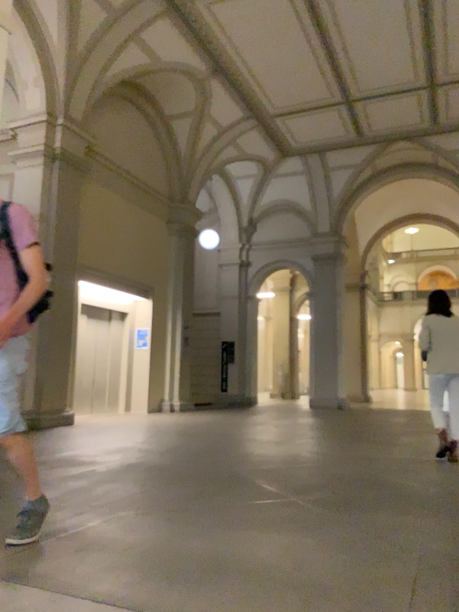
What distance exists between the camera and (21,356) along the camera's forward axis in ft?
7.46

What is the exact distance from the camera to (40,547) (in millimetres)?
2320

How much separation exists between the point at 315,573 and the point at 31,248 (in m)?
1.84

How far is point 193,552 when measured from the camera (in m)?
2.29

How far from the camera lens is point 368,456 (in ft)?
15.6

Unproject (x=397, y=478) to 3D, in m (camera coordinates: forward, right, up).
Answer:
(3.92, 1.27, -1.32)

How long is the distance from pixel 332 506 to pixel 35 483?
1.71 meters

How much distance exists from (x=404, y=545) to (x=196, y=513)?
3.65 ft

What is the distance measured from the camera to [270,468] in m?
4.21

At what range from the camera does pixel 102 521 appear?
8.91 feet

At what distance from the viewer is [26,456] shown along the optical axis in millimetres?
2389

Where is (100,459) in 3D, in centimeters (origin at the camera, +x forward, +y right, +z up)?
(442, -112, -133)

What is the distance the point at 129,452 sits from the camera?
479 centimetres

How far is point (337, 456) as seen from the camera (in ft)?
15.6

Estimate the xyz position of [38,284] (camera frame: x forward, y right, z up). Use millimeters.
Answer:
(2348, -877, 90)
